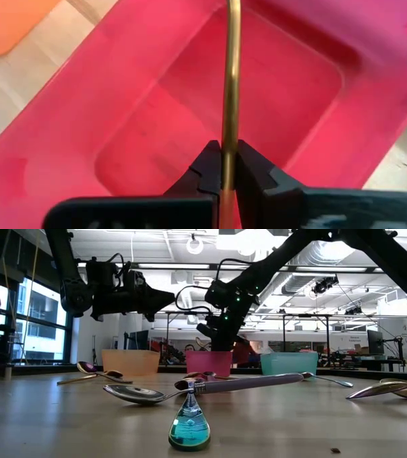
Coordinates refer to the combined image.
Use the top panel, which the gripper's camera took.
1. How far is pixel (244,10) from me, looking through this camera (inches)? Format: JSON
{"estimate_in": 6.3}
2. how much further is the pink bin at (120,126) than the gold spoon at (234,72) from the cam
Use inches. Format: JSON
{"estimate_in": 2.7}
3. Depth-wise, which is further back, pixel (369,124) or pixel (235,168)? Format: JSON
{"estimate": "pixel (369,124)"}
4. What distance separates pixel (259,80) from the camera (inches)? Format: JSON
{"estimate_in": 6.0}
